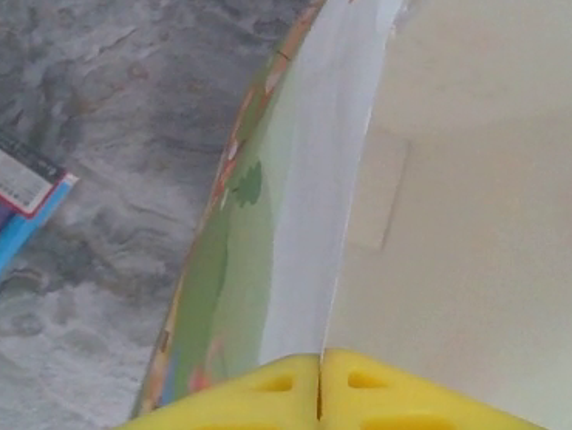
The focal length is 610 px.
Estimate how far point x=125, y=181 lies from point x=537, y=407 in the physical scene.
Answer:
~285 mm
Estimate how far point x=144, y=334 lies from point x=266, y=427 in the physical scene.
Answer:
~343 mm
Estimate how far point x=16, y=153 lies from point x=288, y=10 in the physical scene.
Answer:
~216 mm
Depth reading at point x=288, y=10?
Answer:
~445 mm
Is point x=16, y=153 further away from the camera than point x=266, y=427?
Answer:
Yes
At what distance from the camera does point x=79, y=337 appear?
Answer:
~398 mm
